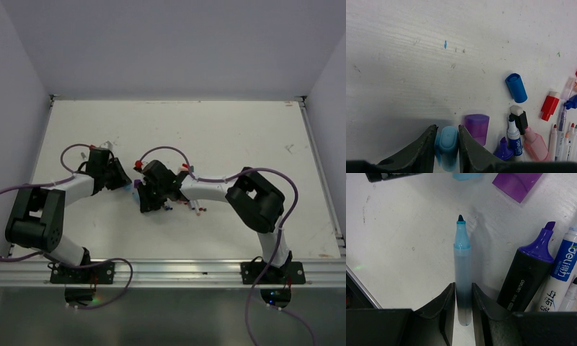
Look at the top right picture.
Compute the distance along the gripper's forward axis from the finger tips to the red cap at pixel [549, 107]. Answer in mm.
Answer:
56
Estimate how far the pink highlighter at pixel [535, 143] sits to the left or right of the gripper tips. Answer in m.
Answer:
right by 0.112
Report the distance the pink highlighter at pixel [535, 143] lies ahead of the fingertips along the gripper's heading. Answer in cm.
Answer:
2.1
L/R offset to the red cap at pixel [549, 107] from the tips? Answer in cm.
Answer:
right by 13.0
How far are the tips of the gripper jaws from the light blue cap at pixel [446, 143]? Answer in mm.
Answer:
32
